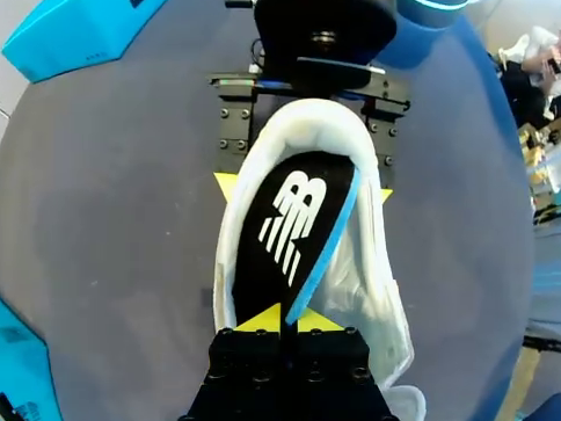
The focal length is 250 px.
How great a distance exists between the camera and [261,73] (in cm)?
14.1

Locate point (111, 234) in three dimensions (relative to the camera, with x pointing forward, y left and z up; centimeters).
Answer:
(20.2, 16.8, -2.4)

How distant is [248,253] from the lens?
0.117 meters

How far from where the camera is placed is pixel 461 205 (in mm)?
215

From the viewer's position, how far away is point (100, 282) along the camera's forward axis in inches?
7.52

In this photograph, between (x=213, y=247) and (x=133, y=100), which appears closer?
(x=213, y=247)

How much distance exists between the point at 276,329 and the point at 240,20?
36.6 centimetres

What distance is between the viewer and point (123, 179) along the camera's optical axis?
0.214 meters

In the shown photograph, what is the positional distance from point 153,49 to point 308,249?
1.131 ft

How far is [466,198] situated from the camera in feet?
0.713

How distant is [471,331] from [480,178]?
7.15 inches

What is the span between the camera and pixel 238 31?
260mm

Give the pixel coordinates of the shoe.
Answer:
[368, 288]

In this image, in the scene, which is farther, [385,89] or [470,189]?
[470,189]

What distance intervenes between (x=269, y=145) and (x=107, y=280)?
8.33 inches

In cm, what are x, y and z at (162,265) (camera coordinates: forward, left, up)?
(19.8, 10.5, -4.8)

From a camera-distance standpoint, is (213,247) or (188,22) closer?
(213,247)

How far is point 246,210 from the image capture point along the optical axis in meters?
0.116
